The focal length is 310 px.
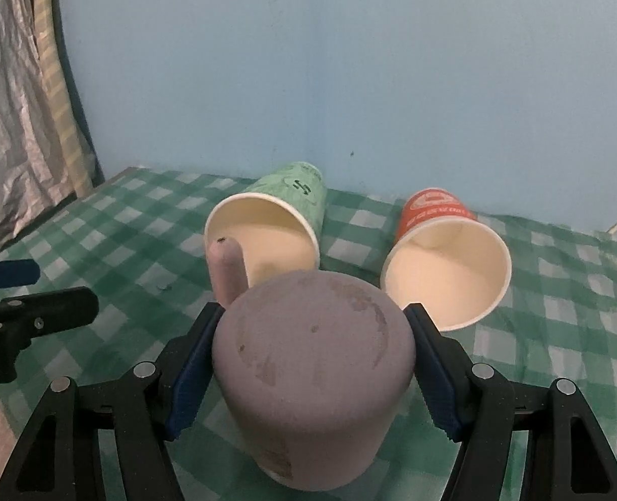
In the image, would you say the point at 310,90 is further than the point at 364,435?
Yes

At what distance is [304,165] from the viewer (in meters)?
0.29

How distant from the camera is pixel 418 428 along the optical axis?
0.489 feet

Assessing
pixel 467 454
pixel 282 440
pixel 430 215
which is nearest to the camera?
pixel 467 454

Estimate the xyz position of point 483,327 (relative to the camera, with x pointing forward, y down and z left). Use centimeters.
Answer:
(20.2, 5.9, -13.0)

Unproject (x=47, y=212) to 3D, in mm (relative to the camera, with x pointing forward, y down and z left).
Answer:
(461, -65, 526)

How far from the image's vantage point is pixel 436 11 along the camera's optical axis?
22.6 cm

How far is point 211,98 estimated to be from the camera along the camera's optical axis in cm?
37.3

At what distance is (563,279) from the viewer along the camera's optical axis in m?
0.23

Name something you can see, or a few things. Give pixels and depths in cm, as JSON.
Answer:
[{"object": "mauve cup", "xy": [314, 377], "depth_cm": 7.9}, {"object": "green paper cup", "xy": [276, 226], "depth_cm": 25.5}, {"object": "orange paper cup", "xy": [446, 260], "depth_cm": 23.3}]

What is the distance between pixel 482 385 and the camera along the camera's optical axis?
0.07m

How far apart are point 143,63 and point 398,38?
1.235 ft

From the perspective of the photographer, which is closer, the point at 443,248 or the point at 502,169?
the point at 443,248

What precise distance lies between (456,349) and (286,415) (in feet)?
0.18

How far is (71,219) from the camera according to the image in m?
0.35

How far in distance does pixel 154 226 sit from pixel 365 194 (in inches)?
10.01

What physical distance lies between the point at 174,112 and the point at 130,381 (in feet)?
1.45

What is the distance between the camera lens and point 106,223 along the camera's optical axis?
0.34 meters
